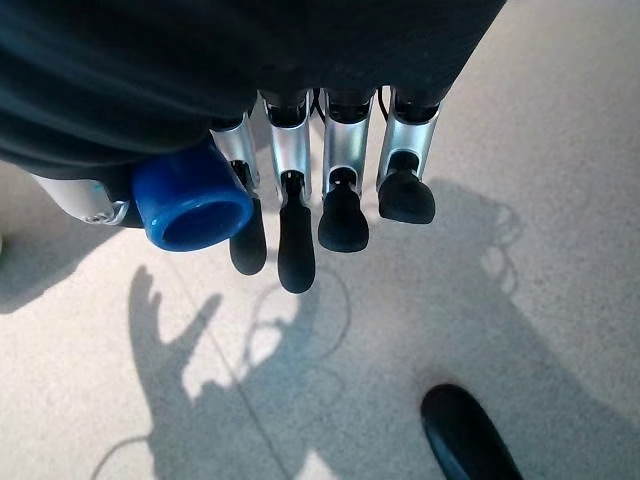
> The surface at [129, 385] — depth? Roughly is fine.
37cm.
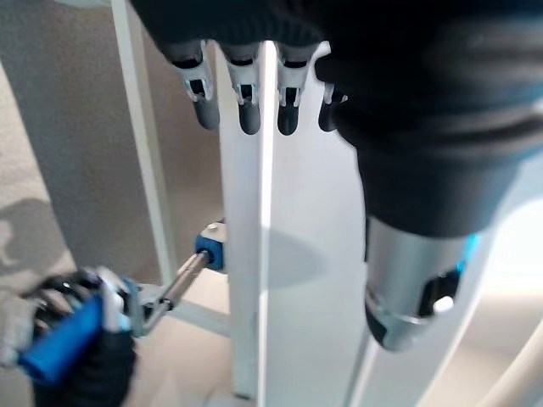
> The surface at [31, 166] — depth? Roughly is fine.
45cm.
